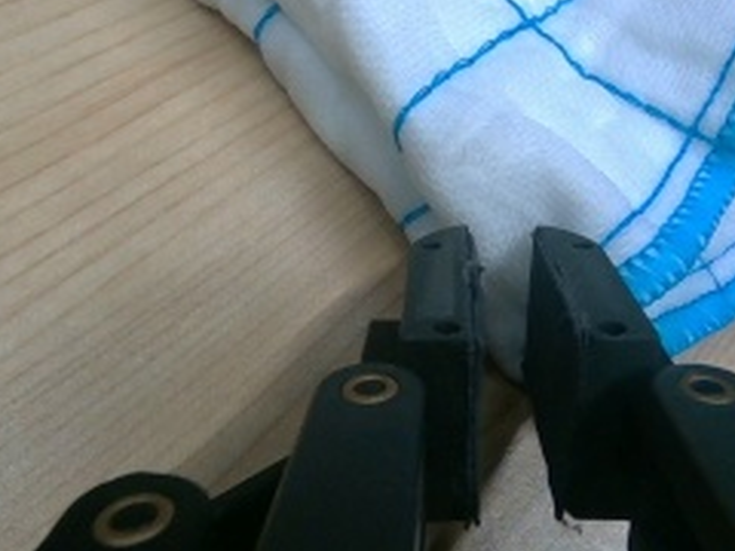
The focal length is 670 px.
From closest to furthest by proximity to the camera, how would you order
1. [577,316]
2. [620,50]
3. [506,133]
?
[577,316]
[506,133]
[620,50]

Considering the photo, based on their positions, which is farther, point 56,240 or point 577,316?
point 56,240

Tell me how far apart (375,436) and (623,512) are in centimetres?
3.3

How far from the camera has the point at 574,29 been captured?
11.4 cm

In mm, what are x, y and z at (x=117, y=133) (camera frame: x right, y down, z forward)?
(-44, -25, 122)

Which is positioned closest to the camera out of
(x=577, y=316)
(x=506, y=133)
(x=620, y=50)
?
(x=577, y=316)

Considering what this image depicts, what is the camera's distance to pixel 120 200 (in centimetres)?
11.6

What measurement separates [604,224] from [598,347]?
0.098 feet

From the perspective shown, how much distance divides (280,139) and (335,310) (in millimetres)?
37

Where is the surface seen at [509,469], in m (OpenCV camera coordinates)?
(0.022, 0.030, 0.102)

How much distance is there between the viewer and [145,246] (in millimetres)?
112

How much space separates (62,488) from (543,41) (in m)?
0.099

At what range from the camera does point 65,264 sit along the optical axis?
109 mm

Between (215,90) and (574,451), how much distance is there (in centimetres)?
9.5

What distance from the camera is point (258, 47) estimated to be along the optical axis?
0.132m

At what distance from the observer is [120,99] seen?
0.125 m

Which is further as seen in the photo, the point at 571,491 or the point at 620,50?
the point at 620,50

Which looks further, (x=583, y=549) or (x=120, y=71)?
(x=120, y=71)

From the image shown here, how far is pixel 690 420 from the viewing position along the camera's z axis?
0.198 ft

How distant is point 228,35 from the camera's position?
0.137 m

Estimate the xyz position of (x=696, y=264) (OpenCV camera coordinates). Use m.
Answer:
(0.052, -0.002, 0.100)

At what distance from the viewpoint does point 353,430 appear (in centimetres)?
6.4

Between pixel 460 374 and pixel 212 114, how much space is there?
0.079 metres
